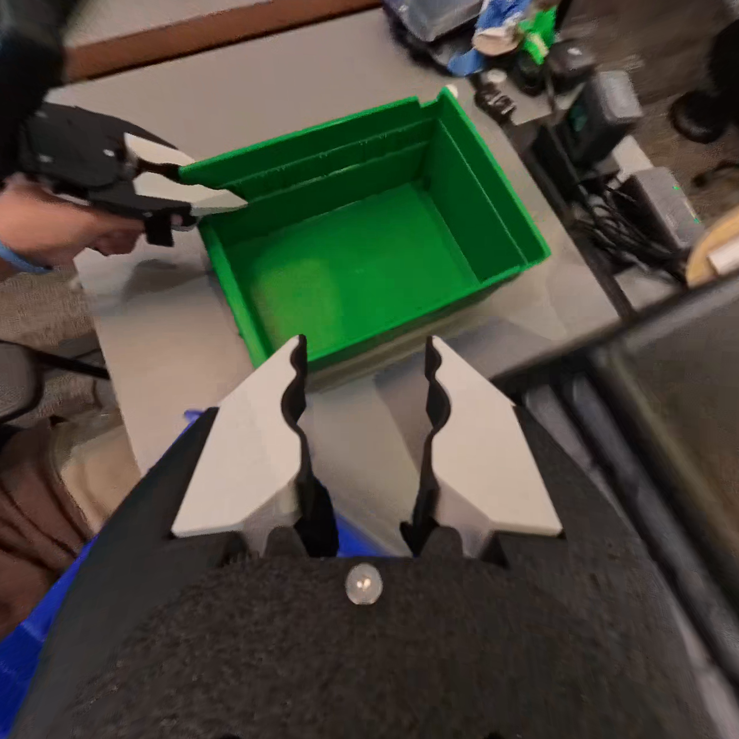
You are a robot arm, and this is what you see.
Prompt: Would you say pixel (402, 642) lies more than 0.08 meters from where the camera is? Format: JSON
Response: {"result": false}

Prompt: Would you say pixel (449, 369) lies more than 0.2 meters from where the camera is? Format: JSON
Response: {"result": false}

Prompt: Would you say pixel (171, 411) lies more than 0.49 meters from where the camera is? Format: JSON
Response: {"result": false}

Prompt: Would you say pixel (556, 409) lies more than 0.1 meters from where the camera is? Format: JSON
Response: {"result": true}

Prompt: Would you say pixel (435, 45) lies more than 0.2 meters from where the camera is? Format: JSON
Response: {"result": true}

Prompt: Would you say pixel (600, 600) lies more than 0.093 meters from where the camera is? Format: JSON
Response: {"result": false}

